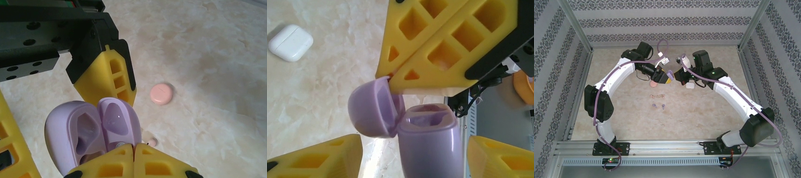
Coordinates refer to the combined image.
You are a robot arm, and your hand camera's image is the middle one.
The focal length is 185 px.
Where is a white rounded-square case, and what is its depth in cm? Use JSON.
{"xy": [291, 42], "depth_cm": 27.7}
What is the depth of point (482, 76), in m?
0.069
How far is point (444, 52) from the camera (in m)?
0.078
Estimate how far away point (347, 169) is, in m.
0.077
